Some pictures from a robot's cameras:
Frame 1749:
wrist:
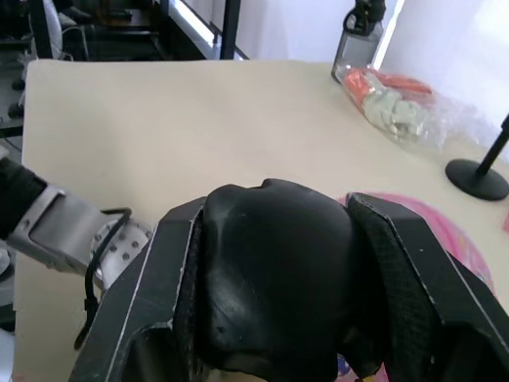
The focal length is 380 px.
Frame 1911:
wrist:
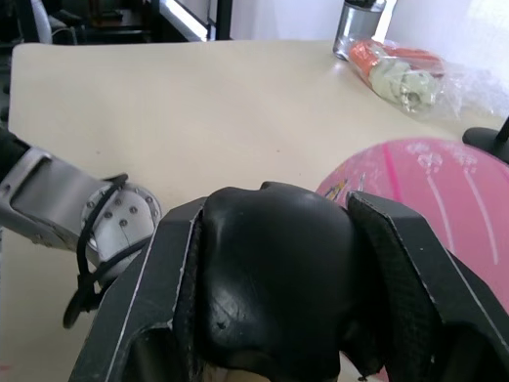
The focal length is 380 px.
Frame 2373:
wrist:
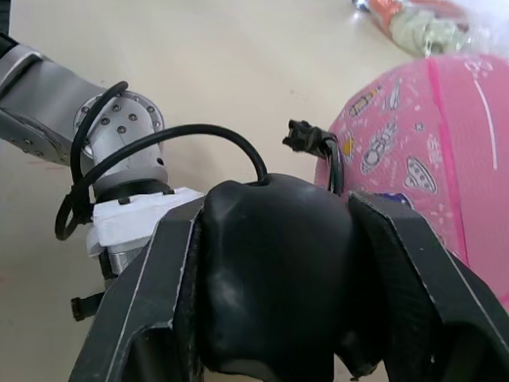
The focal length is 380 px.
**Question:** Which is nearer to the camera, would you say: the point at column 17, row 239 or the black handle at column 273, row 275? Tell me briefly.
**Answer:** the black handle at column 273, row 275

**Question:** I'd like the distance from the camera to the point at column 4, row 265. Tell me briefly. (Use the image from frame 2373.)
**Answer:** Approximately 25 centimetres.

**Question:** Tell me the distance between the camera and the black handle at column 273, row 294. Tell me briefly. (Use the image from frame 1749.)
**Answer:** Maybe 7 centimetres.

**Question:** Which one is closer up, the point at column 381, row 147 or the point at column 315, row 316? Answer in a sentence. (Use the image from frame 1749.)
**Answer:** I'd say the point at column 315, row 316.

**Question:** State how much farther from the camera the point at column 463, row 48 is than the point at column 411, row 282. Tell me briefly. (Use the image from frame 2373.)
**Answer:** Roughly 53 centimetres farther from the camera.

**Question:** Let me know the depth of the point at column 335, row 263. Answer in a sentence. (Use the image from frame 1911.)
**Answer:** The camera is 7 centimetres from the point at column 335, row 263.

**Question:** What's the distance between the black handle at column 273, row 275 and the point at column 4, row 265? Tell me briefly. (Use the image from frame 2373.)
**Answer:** 25 centimetres or so.

